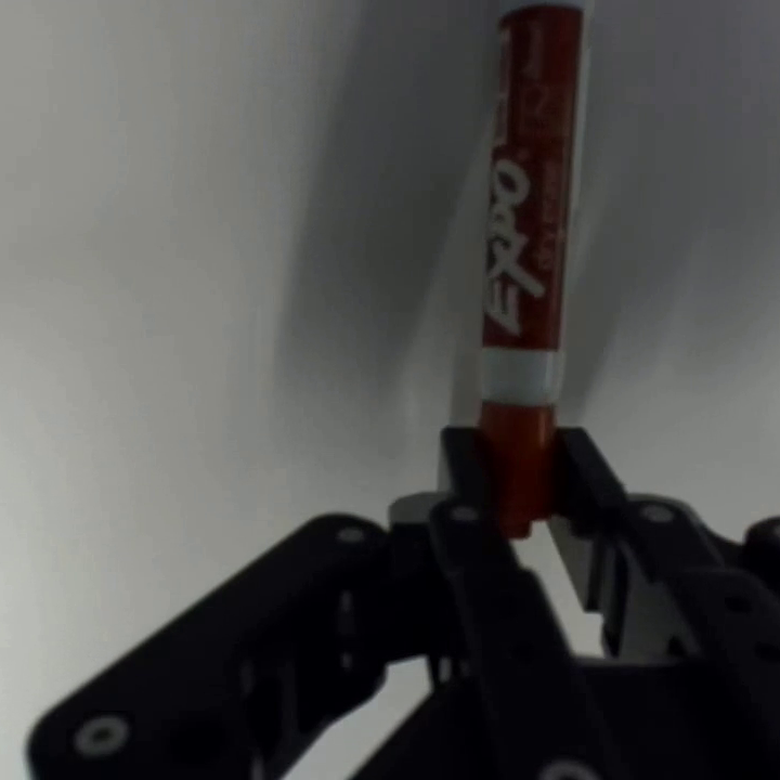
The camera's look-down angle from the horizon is 70°.
